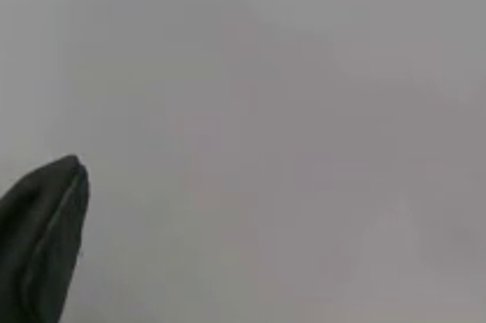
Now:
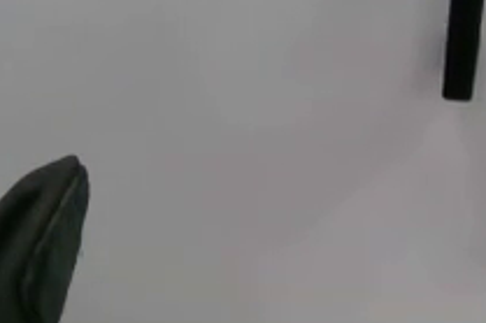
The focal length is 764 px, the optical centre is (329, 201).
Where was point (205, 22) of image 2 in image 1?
[389, 46]
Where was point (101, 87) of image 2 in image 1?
[262, 74]
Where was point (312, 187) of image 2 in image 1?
[431, 229]
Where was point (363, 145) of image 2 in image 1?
out of view
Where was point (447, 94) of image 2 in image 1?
out of view
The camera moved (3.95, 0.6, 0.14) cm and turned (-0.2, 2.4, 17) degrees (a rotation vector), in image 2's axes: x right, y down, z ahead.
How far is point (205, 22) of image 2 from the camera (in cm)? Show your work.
In image 1: (389, 46)
Lens distortion: small
With the camera's turn undone = (389, 46) rotated by (0.2, -2.4, -17) degrees = (309, 37)
Shift in x = 309 - 205 = 104 px
Pixels from centre = 309 - 329 = -20 px
Depth = (focal length * move right - pixels from centre * move ahead) / shift = (764 * 3.95 - (-20) * 0.14) / 104 = (3017.8 - (-2.8)) / 104 = 3020.6 / 104 = 29.0 cm
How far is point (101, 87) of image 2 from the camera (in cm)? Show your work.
In image 1: (262, 74)
Lens distortion: small
With the camera's turn undone = (262, 74) rotated by (0.2, -2.4, -17) degrees = (195, 101)
Shift in x = 195 - 101 = 94 px
Pixels from centre = 195 - 329 = -134 px
Depth = (focal length * move right - pixels from centre * move ahead) / shift = (764 * 3.95 - (-134) * 0.14) / 94 = (3017.8 - (-18.76)) / 94 = 3036.56 / 94 = 32.3 cm
